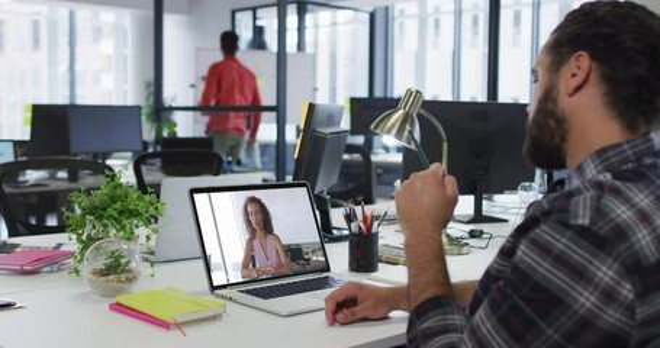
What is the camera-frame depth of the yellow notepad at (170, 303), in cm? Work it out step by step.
Opposite edges: (115, 301), (225, 309)
True span across the view: about 22.2 cm
Span in the image = sqrt((225 - 115)^2 + (309 - 301)^2) = 110 px
Focal length: about 730 px
Distance from the camera = focal length * true span / span in the image = 730 * 22.2 / 110 = 147.3 cm
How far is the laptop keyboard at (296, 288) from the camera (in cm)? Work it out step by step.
Opposite edges: (249, 295), (342, 280)
True span across the view: about 21.8 cm
Span in the image = sqrt((342 - 249)^2 + (295 - 280)^2) = 94 px
Distance from the camera = focal length * true span / span in the image = 730 * 21.8 / 94 = 169.3 cm
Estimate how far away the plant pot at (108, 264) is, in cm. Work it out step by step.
Opposite edges: (82, 267), (142, 267)
True span across the view: about 13.7 cm
Span in the image = 142 - 82 = 60 px
Distance from the camera = focal length * true span / span in the image = 730 * 13.7 / 60 = 166.7 cm
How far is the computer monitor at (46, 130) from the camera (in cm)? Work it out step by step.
Opposite edges: (48, 104), (48, 156)
True span across the view: about 31.2 cm
Span in the image = 156 - 104 = 52 px
Distance from the camera = focal length * true span / span in the image = 730 * 31.2 / 52 = 438.0 cm
